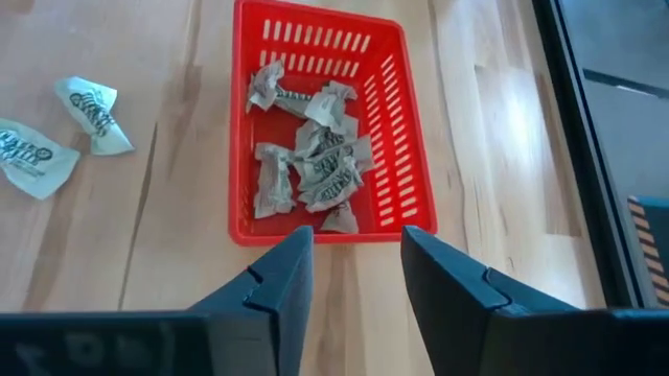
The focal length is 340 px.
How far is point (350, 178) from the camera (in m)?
0.209
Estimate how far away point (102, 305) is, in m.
0.183
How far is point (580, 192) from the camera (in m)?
0.310
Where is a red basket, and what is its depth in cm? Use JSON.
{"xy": [340, 46], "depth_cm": 24.2}
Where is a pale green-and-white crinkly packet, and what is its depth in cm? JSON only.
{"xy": [87, 97], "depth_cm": 20.0}
